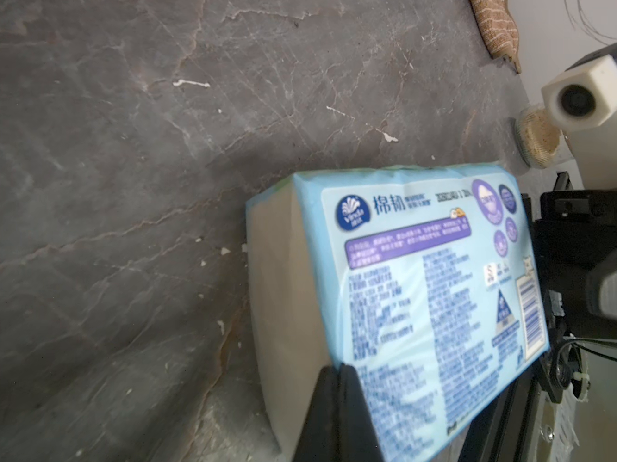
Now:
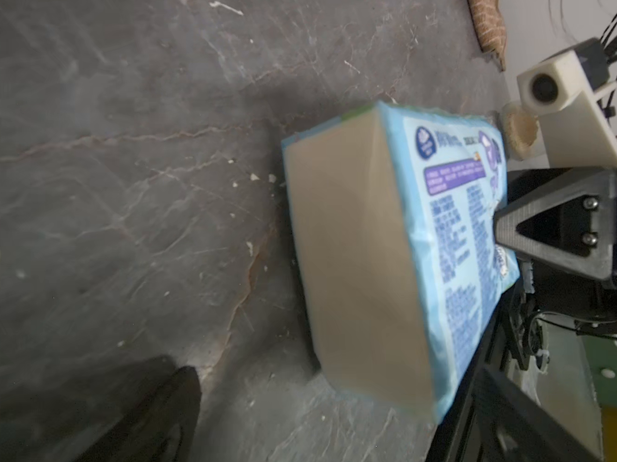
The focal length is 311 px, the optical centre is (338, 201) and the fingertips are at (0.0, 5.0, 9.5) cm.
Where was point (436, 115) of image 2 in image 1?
[397, 172]
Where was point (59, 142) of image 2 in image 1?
[14, 259]
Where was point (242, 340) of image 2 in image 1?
[214, 426]
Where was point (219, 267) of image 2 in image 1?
[187, 353]
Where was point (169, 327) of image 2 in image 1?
[132, 425]
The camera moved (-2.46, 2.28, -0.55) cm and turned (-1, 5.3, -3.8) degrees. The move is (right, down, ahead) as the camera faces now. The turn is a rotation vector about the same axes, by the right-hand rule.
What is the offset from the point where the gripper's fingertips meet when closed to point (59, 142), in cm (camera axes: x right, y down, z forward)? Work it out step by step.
Same point in image 1: (14, 259)
Lens distortion: small
With the camera's turn undone = (14, 259) rotated by (1, -5.3, 3.8) degrees = (-55, 235)
Parallax in x = -55 - 59 = -114 px
Pixels from centre = -55 - 338 = -393 px
Depth = (focal length · move right - pixels from centre · move ahead) / parallax = (311 · (-2.46) - (-393) · (-0.55)) / (-114) = (-765.06 - 216.15) / (-114) = -981.21 / (-114) = 8.6 cm
Right of the camera = (x - centre x) · depth / focal length = (59 - 338) · 8.6 / 311 = -7.7 cm
Down from the camera = (y - centre y) · depth / focal length = (142 - 201) · 8.6 / 311 = -1.6 cm
From the fingertips = (right, down, depth) - fingertips = (-7.7, -1.6, 8.6) - (0.0, 5.0, 9.5) = (-7.7, -6.6, -0.9) cm
Is that point where the fingertips would close? no
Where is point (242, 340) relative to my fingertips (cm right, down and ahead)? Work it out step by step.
Same point in image 1: (214, 426)
Lens distortion: small
With the camera's turn undone = (214, 426) rotated by (1, -5.3, 3.8) degrees = (166, 418)
Parallax in y = 418 - 340 = 78 px
Pixels from centre = 418 - 201 = 217 px
Depth = (focal length · move down - pixels from centre · move ahead) / parallax = (311 · 2.28 - 217 · (-0.55)) / 78 = (709.08 - (-119.35)) / 78 = 828.43 / 78 = 10.6 cm
Right of the camera ≈ -3.3 cm
Down from the camera ≈ 4.4 cm
From the fingertips = (right, down, depth) - fingertips = (-3.3, 4.4, 10.6) - (0.0, 5.0, 9.5) = (-3.3, -0.6, 1.1) cm
Is that point where the fingertips would close? maybe
